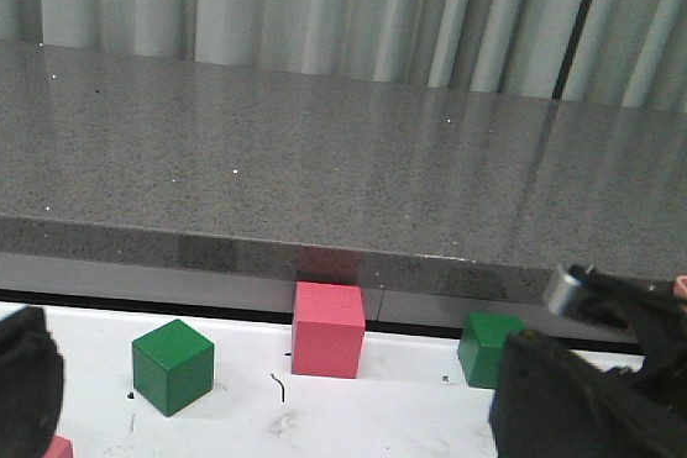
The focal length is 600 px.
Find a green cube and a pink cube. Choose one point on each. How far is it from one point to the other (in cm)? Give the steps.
Green cube: pixel (172, 356), depth ~ 47.7 cm
Pink cube: pixel (329, 327), depth ~ 51.6 cm
Difference across the image ~ 12.7 cm
Depth difference = 51.6 - 47.7 = 3.9 cm
Total distance = sqrt(difference across the image**2 + depth difference**2) = sqrt(12.7**2 + 3.9**2) = 13.3 cm
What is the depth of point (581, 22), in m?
1.097
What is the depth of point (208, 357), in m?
0.492
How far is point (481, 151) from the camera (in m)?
0.832
